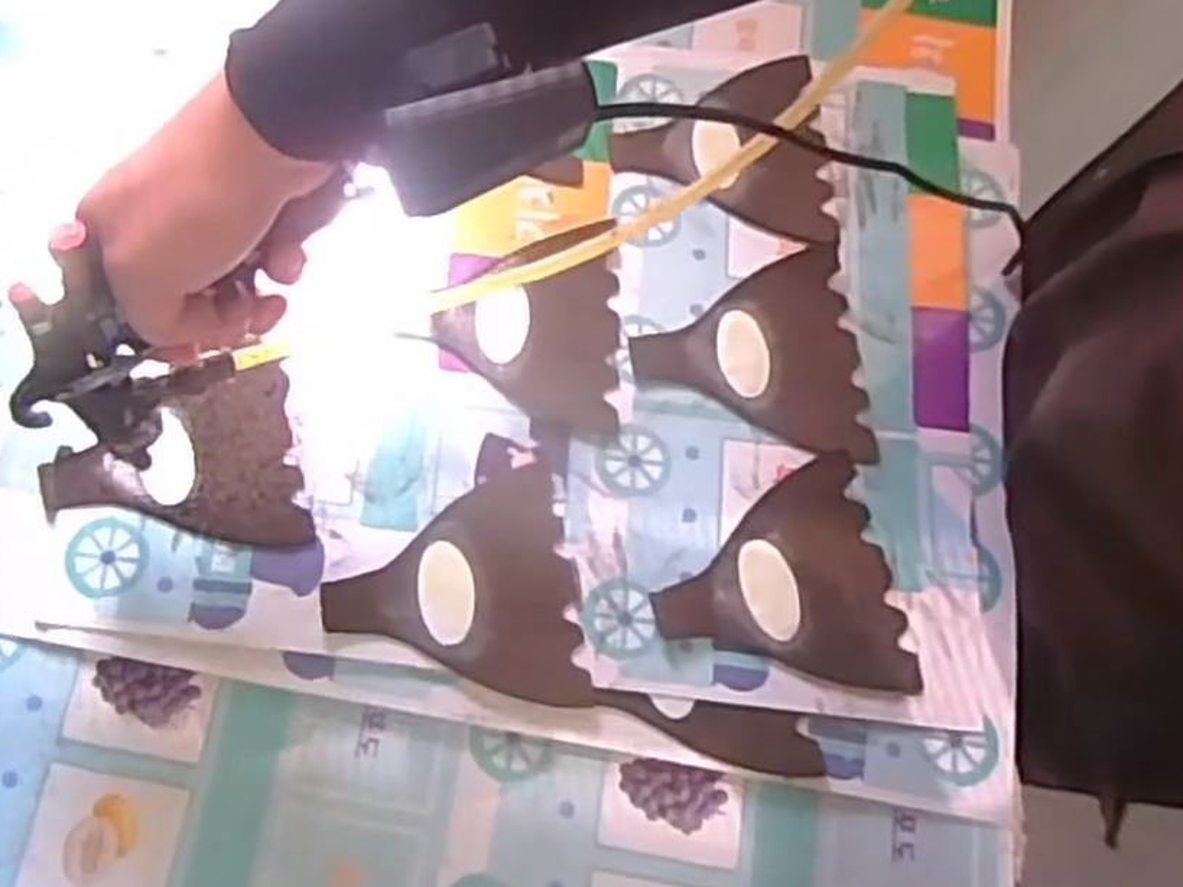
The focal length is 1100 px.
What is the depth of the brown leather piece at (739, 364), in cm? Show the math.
Opposite edges: (629, 356), (859, 356)
Physical size ≈ 12.3 cm
Size in the image = 859 - 629 = 230 px
Depth = focal length · physical size / size in the image = 1100 · 12.3 / 230 = 58.8 cm
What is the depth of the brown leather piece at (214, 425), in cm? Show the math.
Opposite edges: (37, 473), (302, 473)
Physical size ≈ 13.2 cm
Size in the image = 302 - 37 = 265 px
Depth = focal length · physical size / size in the image = 1100 · 13.2 / 265 = 54.8 cm
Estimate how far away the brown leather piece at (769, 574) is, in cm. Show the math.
Opposite edges: (653, 612), (905, 614)
Physical size ≈ 12.5 cm
Size in the image = √((905 - 653)² + (614 - 612)²) = 252 px
Depth = focal length · physical size / size in the image = 1100 · 12.5 / 252 = 54.6 cm
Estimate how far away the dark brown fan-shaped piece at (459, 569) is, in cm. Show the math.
Opposite edges: (321, 589), (579, 589)
Physical size ≈ 12.5 cm
Size in the image = 579 - 321 = 258 px
Depth = focal length · physical size / size in the image = 1100 · 12.5 / 258 = 53.3 cm
